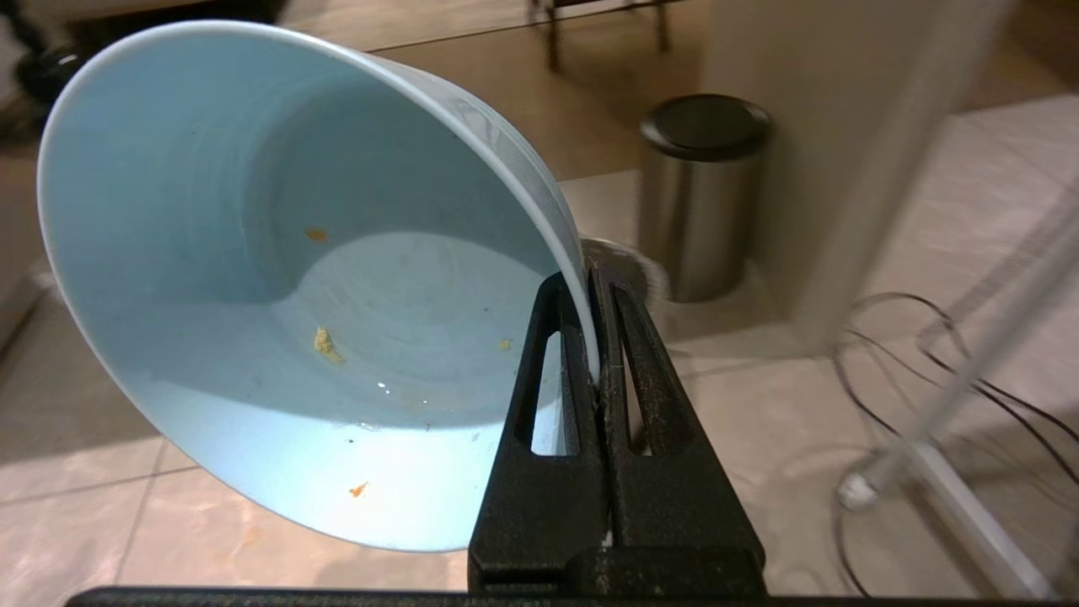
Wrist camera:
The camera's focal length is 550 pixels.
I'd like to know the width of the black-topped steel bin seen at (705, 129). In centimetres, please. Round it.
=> Around 18 centimetres, I'd say.
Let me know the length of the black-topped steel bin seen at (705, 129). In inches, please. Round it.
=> Looks like 14 inches.
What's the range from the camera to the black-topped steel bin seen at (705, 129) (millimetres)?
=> About 861 millimetres.
